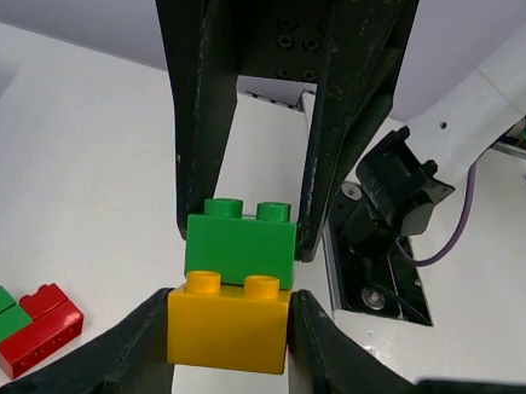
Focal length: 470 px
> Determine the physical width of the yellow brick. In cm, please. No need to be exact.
My estimate is 3 centimetres.
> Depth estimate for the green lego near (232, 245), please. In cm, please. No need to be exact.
Roughly 13 centimetres from the viewpoint.
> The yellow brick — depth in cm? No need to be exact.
Around 12 centimetres.
